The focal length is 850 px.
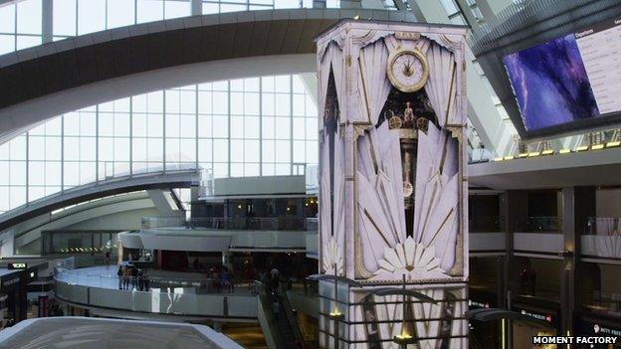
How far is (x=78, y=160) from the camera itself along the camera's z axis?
5091 cm

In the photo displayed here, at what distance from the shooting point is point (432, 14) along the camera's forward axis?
85.5ft

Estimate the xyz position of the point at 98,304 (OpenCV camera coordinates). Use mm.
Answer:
(-7759, 4761, 31000)

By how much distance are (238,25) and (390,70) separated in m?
7.23

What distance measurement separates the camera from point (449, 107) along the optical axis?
20375mm

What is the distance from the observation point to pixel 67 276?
33.9 m

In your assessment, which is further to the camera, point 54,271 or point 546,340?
point 54,271

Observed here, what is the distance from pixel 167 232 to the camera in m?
37.3

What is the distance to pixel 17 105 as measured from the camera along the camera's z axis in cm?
2384

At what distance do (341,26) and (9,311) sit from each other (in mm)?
17332

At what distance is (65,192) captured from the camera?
49.5 meters

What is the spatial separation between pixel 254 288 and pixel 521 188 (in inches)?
360

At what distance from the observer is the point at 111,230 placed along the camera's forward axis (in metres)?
56.3

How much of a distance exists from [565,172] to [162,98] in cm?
3501

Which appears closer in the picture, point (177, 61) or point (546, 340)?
point (546, 340)

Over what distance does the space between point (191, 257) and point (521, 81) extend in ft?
85.3

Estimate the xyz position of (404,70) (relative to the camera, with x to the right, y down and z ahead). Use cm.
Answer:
(220, -244, 1984)

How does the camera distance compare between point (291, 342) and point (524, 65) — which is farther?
point (291, 342)

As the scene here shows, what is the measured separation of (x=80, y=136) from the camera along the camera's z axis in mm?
51062

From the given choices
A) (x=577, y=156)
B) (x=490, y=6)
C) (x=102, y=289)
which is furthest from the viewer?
(x=102, y=289)

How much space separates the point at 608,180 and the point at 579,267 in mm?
2578

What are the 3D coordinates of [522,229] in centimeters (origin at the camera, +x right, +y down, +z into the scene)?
(636, 164, 2539)

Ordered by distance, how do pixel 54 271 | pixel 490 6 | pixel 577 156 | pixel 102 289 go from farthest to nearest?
pixel 54 271 > pixel 102 289 > pixel 490 6 > pixel 577 156
